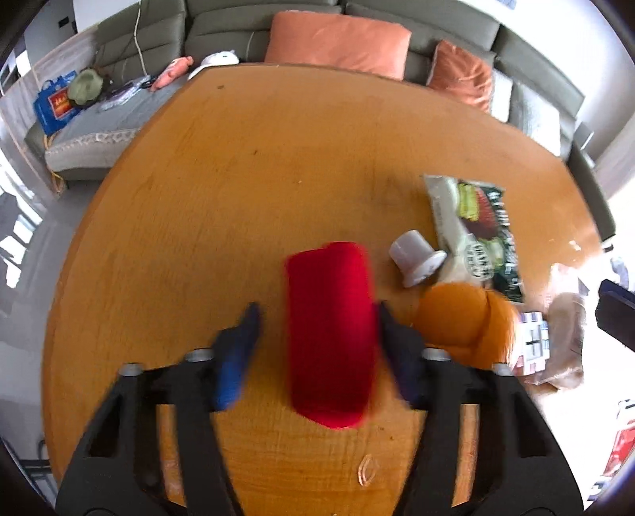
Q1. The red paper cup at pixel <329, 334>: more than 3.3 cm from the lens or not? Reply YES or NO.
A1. YES

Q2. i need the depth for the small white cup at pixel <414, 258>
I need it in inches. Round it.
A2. Depth: 5 in.

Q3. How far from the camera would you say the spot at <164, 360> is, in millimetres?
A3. Estimated at 113 mm.

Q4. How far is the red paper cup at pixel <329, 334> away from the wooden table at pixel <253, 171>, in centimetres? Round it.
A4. I get 15 cm.

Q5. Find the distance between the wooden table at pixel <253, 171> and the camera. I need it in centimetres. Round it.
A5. Looks like 18 cm.

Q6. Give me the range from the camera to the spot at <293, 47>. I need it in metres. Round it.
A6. That's 0.66 m.

